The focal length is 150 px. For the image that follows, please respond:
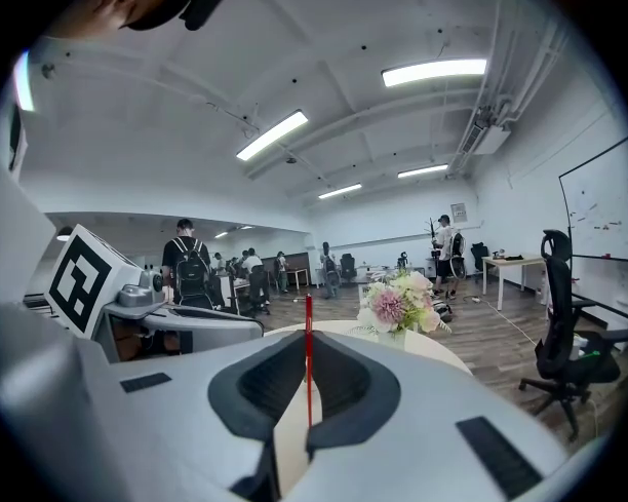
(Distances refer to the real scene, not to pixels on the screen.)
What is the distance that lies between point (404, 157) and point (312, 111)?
243.5cm

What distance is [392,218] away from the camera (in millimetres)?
4284

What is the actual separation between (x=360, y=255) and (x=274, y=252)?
274.0 cm

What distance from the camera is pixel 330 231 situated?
5.13 metres

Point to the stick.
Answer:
[308,359]

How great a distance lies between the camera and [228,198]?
2866mm

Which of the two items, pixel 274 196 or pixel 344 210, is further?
pixel 344 210

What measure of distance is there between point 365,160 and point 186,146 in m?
3.90

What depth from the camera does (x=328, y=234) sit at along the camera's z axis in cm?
516.1

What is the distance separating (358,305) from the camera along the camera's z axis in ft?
10.06

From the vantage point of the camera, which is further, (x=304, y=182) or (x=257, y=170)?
(x=304, y=182)

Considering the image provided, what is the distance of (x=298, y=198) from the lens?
4656mm

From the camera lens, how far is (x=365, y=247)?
15.399 ft

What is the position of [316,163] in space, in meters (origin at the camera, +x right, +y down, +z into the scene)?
(0.062, -2.093, 3.436)

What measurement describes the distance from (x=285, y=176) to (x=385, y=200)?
2.98 meters

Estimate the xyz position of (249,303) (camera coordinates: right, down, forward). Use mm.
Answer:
(-1429, 1165, 3201)

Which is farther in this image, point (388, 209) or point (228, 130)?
point (388, 209)

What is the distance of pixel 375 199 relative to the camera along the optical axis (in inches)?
176.84
